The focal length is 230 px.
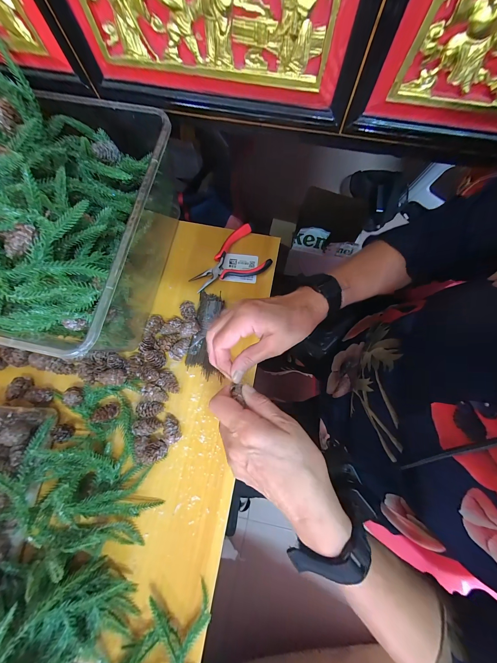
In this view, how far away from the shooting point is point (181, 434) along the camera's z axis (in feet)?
1.076

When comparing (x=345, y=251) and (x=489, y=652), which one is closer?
(x=489, y=652)

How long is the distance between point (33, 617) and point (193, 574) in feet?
0.517

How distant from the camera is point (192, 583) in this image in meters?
0.294

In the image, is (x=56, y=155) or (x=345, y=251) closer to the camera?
(x=56, y=155)

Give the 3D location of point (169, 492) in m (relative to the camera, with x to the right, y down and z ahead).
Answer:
(-0.106, 0.216, 0.316)

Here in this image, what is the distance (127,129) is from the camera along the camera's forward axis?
1.023 ft

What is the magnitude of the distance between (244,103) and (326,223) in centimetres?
53.1

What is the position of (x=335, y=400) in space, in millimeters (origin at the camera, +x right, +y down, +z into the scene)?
(129, 103, 350)

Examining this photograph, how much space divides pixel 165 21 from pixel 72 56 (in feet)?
0.387

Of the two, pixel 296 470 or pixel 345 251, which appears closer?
pixel 296 470

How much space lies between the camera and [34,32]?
23.3 cm

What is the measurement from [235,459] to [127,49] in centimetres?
40.6

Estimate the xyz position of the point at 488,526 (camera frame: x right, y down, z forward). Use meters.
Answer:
(0.176, 0.143, 0.173)

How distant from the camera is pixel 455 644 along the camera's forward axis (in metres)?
0.185

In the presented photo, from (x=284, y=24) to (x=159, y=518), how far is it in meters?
0.532

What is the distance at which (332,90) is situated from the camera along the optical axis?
0.234 metres

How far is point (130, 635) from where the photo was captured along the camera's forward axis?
278mm

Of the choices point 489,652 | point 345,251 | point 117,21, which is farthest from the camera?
point 345,251

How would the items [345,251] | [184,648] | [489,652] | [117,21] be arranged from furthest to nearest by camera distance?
[345,251] → [184,648] → [117,21] → [489,652]

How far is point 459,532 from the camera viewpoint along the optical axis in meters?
0.193

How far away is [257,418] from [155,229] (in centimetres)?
34.5

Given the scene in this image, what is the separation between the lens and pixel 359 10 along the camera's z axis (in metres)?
0.184
